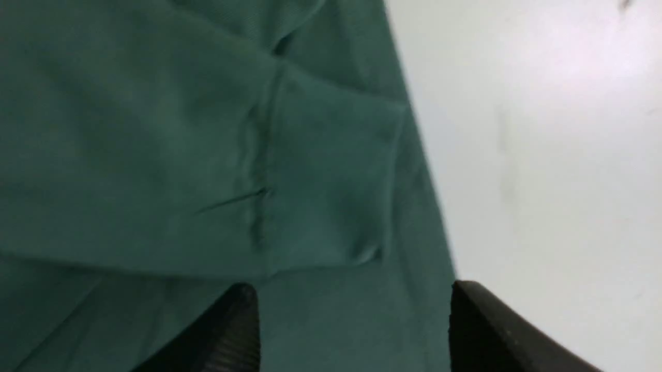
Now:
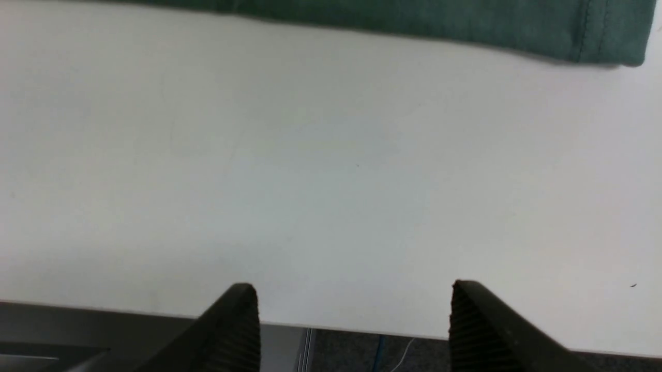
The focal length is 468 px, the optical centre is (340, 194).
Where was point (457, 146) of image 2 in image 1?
out of view
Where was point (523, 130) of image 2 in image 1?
out of view
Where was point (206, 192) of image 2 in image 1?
out of view
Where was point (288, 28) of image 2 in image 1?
out of view
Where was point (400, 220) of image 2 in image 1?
out of view
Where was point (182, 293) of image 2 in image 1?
out of view
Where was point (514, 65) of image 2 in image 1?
out of view
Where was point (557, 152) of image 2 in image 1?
out of view
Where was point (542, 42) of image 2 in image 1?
out of view
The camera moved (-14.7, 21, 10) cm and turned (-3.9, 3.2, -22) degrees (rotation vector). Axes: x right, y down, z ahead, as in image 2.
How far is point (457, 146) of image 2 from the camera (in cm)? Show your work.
Match in image 1: out of view, so can't triangulate
Depth ~ 18.3 cm
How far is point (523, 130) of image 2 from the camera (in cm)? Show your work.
Match in image 1: out of view, so can't triangulate
Depth ~ 18.2 cm
